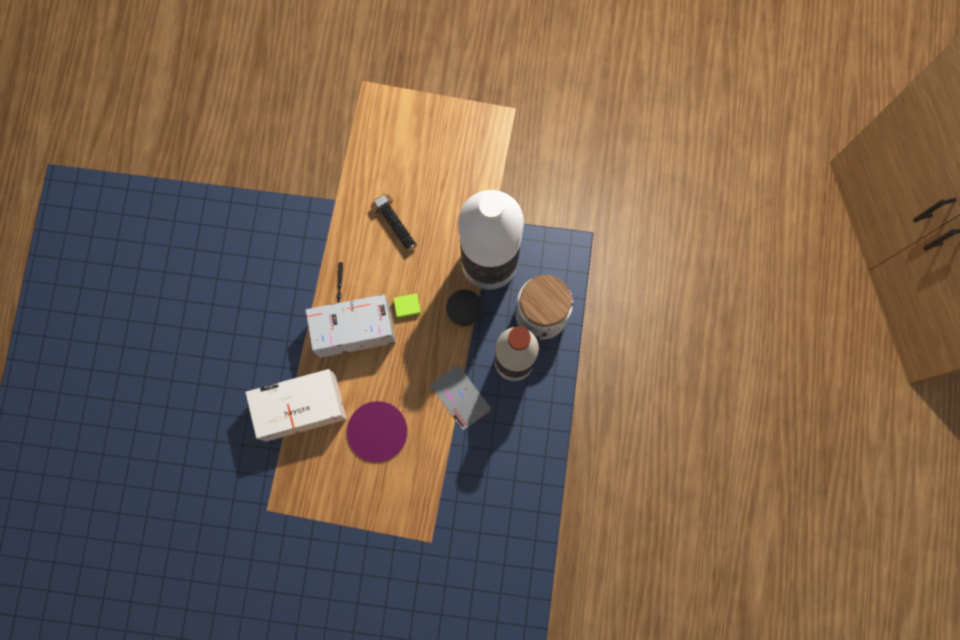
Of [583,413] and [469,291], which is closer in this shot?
[469,291]

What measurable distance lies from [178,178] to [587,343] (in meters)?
1.051

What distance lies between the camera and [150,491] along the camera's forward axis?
5.168 feet

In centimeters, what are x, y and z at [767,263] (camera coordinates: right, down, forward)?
(67.7, -13.3, 246.6)

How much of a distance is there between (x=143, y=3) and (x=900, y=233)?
1865mm

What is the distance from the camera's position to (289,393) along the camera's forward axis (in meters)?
1.528

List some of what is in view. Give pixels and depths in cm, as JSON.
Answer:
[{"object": "bottle", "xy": [515, 353], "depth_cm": 142.2}, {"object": "jar", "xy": [544, 306], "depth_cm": 150.7}]

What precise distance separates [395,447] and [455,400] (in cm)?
11.5

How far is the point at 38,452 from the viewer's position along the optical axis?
1586 mm

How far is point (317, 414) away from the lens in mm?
1523

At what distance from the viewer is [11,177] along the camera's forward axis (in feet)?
8.225

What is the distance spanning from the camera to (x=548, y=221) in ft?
8.152

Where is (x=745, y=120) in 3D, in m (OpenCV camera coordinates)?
(0.641, -0.482, 2.528)

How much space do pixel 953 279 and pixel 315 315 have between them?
1301 millimetres

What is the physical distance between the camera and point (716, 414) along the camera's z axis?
7.884 feet

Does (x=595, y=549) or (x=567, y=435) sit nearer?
(x=567, y=435)

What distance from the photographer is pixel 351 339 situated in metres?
1.538
